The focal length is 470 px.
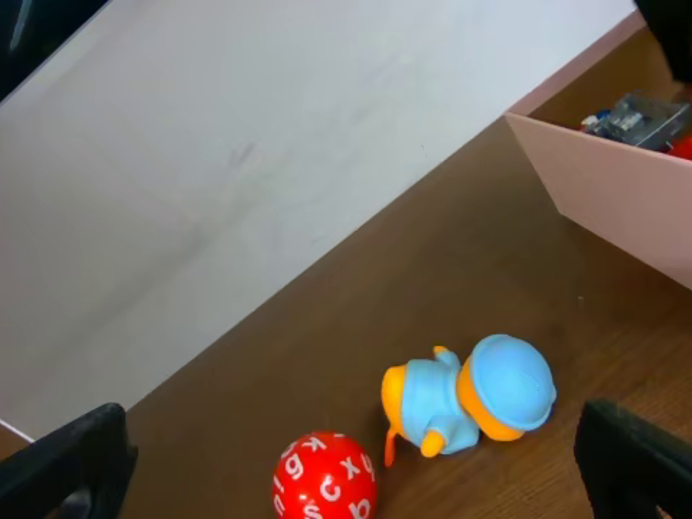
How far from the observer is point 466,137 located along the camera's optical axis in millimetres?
610

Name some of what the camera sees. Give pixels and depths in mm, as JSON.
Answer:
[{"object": "red lettered ball", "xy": [325, 476], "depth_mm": 264}, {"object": "blue-orange duck toy", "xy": [473, 392], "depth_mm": 258}]

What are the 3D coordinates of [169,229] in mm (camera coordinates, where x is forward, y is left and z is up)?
(606, 226, 38)

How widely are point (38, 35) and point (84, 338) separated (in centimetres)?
37.8

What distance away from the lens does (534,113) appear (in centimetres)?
55.2

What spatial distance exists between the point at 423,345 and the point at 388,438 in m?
0.09

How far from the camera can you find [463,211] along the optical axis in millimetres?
493

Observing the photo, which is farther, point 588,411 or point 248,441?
point 248,441

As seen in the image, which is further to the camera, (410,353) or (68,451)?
(410,353)

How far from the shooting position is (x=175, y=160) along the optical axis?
1.882 ft

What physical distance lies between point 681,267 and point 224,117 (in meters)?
0.48

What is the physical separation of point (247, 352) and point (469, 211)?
1.038ft

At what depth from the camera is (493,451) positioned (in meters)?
0.27

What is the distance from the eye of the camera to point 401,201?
614 millimetres

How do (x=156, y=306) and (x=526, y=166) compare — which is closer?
(x=526, y=166)

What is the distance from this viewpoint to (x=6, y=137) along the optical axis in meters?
0.54

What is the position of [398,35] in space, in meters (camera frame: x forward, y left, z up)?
(0.550, -0.063, 0.265)

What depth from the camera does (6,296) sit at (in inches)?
24.07
